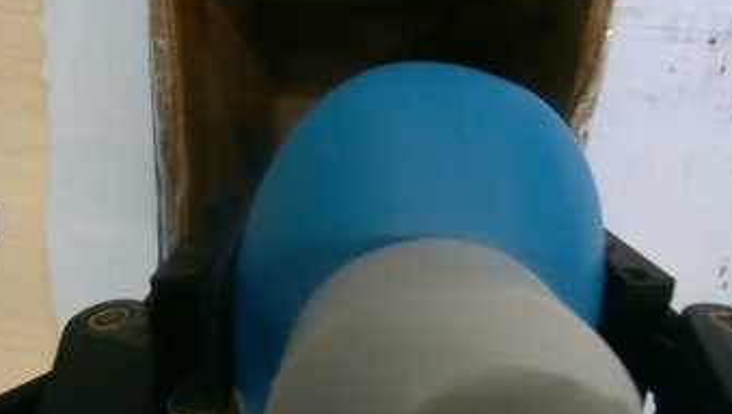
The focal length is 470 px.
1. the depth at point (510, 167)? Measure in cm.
7.5 cm.
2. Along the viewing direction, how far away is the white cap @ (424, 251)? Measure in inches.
2.5 in.
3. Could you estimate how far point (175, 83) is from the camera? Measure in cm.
10.5 cm.
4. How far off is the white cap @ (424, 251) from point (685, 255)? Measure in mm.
299 mm.
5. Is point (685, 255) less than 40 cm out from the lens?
Yep.
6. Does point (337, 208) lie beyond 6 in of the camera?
Nope.
